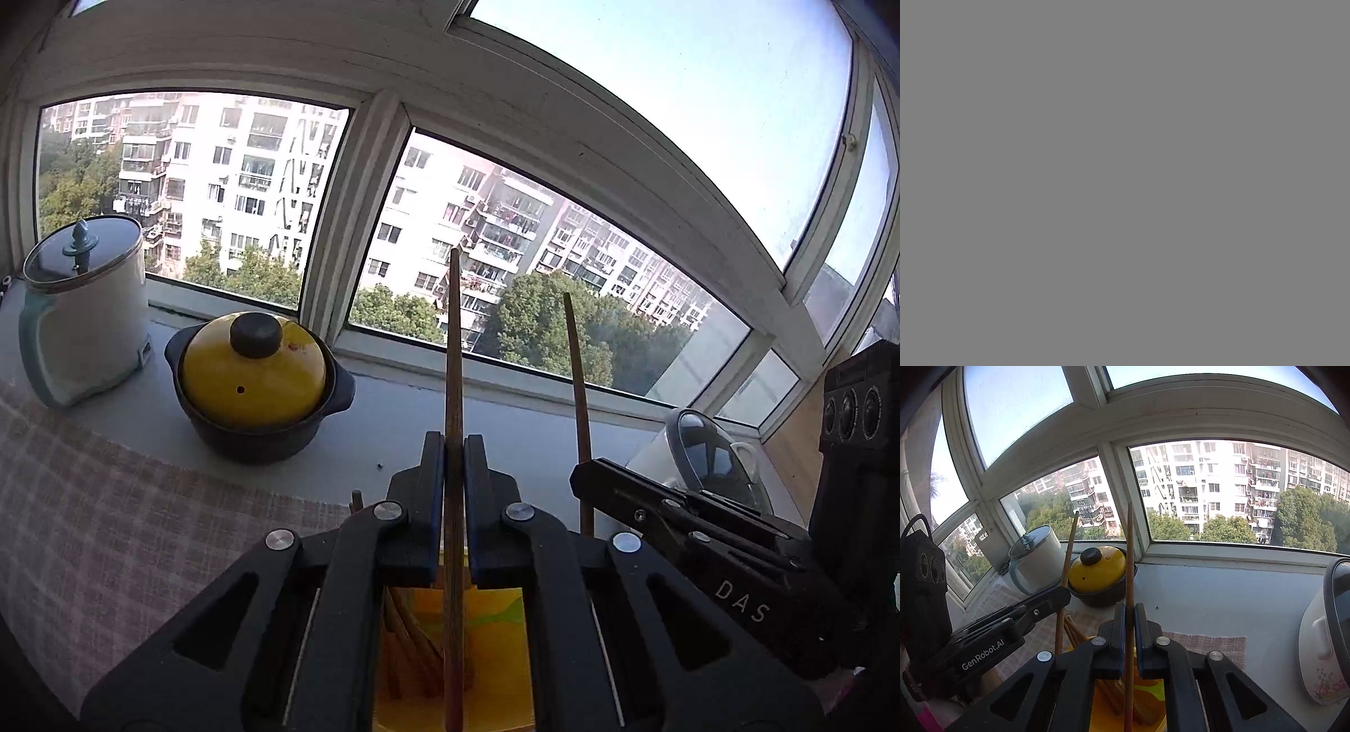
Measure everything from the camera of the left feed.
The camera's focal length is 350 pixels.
Check whether the distance from the camera to the point at <508, 340> exceeds 100 centimetres. no
Check whether the distance from the camera to the point at <255, 182> exceeds 60 centimetres. no
Check whether the distance from the camera to the point at <242, 388> exceeds 54 centimetres. no
Check whether the distance from the camera to the point at <526, 369> exceeds 30 centimetres. yes
Check whether the distance from the camera to the point at <401, 155> exceeds 14 centimetres. yes
Check whether the distance from the camera to the point at <199, 524> exceeds 50 centimetres. no
